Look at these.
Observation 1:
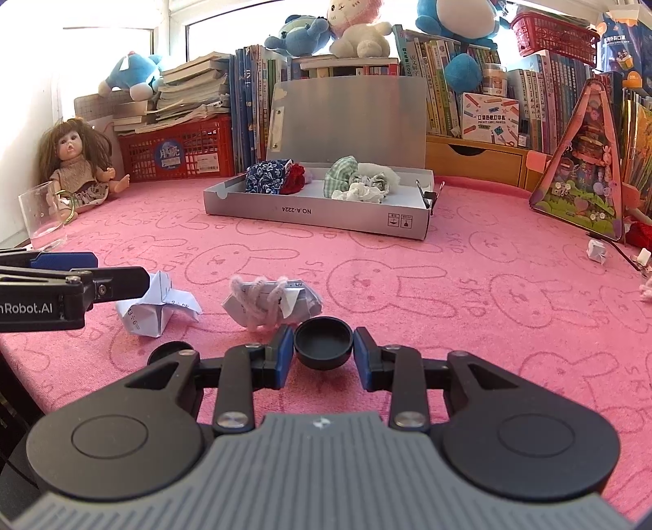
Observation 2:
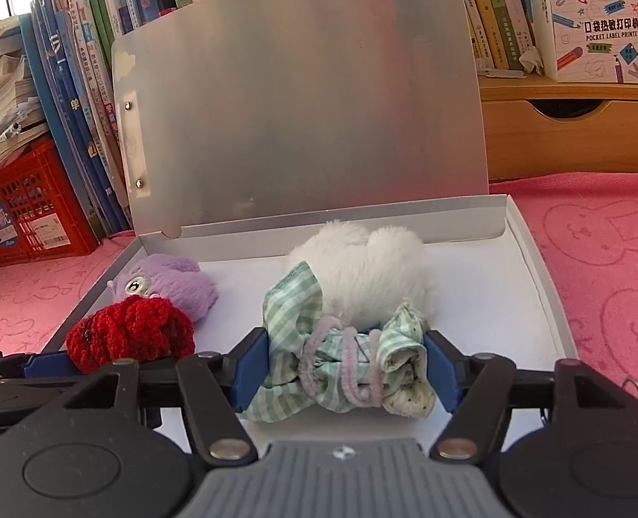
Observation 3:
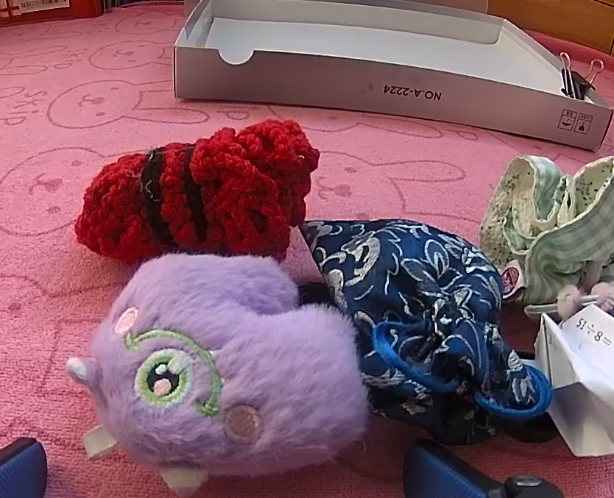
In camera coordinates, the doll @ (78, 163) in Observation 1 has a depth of 480 mm.
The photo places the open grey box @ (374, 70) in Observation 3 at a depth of 320 mm.
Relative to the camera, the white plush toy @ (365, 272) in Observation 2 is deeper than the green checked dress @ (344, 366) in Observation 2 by 60 mm.
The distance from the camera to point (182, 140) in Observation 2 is 311 mm.
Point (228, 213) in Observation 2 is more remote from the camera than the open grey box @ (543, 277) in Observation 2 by 160 mm.
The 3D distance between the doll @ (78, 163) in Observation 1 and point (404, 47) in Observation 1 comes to 729 mm.
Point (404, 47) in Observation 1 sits 481 mm from the camera.
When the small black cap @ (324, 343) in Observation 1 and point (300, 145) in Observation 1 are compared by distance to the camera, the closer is the small black cap @ (324, 343) in Observation 1.
